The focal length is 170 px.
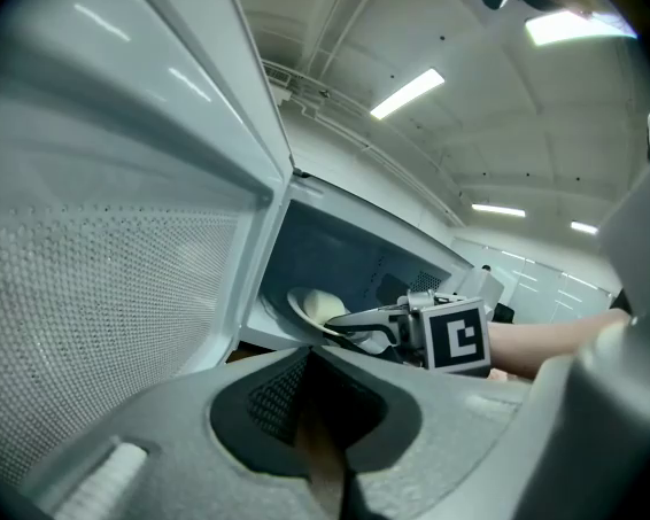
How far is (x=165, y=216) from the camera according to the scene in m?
0.05

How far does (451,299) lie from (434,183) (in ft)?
14.53

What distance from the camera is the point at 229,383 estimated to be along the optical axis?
59mm

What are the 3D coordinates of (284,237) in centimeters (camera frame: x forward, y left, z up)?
(45.8, 11.0, 6.3)

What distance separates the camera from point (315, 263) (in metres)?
0.49

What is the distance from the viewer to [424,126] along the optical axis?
271.0 cm

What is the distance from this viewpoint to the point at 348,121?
2694 millimetres

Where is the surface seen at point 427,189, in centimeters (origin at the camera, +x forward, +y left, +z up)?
(349.3, -232.8, 157.9)

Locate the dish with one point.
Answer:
[317, 309]

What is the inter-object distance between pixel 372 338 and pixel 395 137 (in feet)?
12.86

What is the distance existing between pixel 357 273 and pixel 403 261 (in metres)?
0.16

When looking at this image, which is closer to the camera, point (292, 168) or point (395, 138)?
point (292, 168)

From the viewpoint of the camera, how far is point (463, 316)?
11.8 centimetres

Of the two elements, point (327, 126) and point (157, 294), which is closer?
point (157, 294)

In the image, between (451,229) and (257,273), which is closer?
(257,273)

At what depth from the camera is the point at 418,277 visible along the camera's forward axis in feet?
1.10

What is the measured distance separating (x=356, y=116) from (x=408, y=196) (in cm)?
216.0

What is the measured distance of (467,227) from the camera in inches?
167.21
